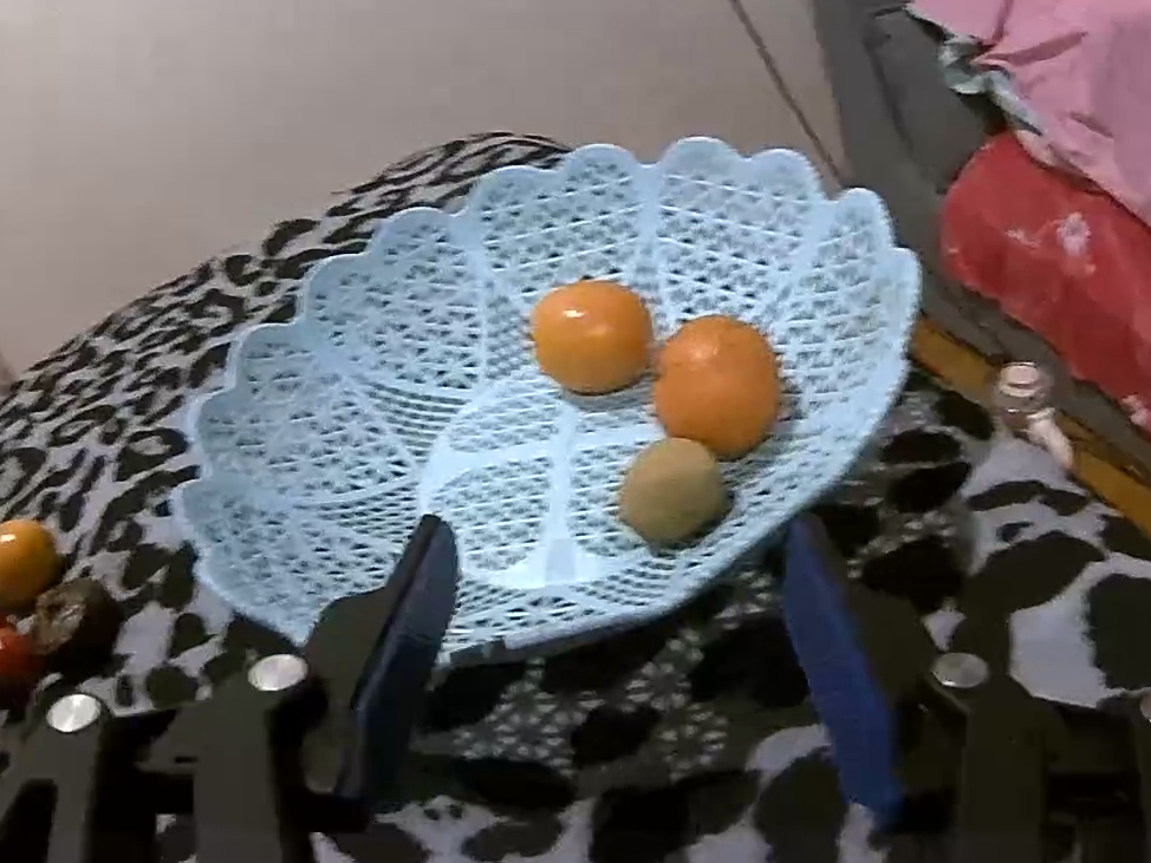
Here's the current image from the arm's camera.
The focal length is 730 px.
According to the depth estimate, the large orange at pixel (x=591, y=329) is 231mm from the camera.
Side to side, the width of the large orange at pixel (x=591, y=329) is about 40mm.
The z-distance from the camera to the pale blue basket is 262mm.
